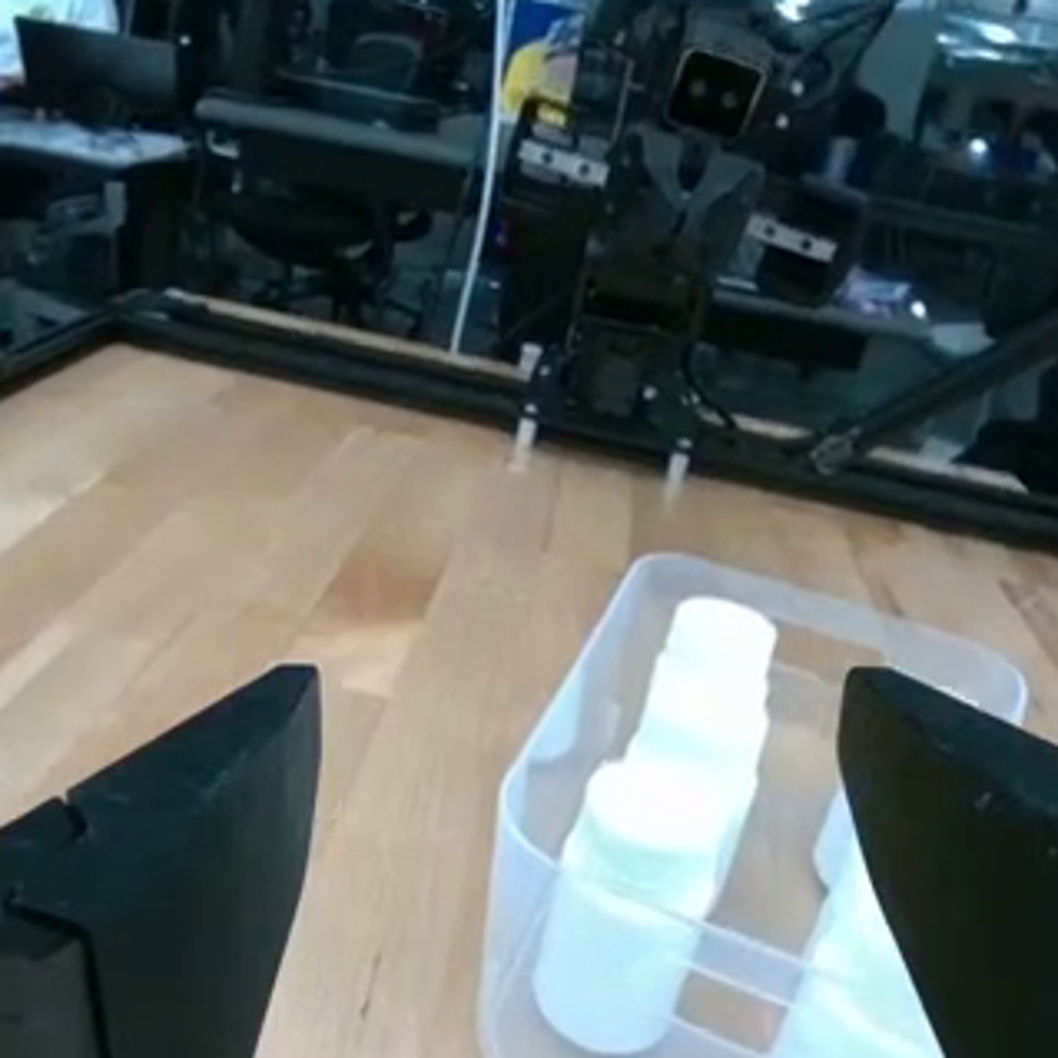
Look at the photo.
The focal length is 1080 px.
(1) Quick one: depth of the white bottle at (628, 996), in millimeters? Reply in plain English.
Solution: The z-distance from the camera to the white bottle at (628, 996) is 254 mm.
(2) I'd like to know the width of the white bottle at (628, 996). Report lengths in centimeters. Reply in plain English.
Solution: The estimated width of the white bottle at (628, 996) is 3.3 cm.
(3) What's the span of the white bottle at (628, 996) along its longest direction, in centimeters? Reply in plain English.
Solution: The true length of the white bottle at (628, 996), not its pixel size, is 7.2 cm.
